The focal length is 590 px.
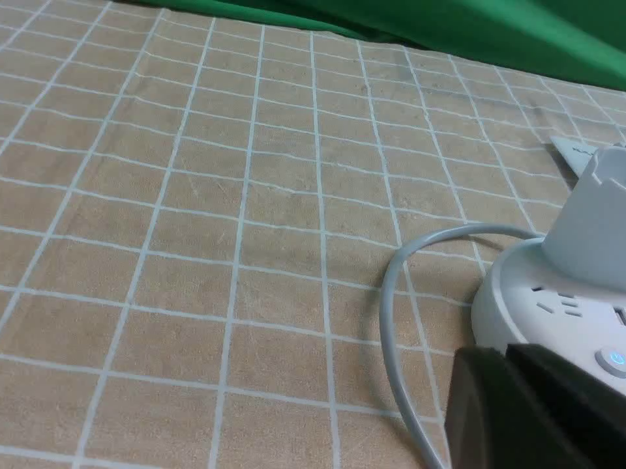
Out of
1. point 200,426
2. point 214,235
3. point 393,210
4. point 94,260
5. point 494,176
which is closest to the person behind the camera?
point 200,426

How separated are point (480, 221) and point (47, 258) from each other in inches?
10.82

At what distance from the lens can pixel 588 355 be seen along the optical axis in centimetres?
27.5

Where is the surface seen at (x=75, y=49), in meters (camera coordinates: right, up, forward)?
(-0.199, 0.155, 0.487)

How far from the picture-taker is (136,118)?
1.379 ft

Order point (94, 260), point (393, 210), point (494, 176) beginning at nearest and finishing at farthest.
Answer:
point (94, 260)
point (393, 210)
point (494, 176)

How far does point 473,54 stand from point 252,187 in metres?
0.386

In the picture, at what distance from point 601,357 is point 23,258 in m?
0.278

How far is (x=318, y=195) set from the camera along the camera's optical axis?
39.1 centimetres

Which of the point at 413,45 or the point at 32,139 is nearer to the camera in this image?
the point at 32,139

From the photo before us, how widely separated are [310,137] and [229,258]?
163 mm

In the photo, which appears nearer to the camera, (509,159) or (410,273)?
(410,273)

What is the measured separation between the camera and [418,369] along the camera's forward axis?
289mm

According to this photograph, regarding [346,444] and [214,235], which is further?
[214,235]

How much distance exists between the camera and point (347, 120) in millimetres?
488

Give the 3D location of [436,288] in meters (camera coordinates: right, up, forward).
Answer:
(0.070, -0.031, 0.341)

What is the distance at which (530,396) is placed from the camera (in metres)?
0.100

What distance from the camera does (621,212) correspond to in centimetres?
29.3

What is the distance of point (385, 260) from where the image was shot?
0.352 meters

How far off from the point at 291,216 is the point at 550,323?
158mm

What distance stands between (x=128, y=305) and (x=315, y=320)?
3.67 inches

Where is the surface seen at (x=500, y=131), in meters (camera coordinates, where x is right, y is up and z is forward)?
(0.164, 0.090, 0.531)

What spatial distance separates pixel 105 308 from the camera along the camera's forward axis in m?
0.277
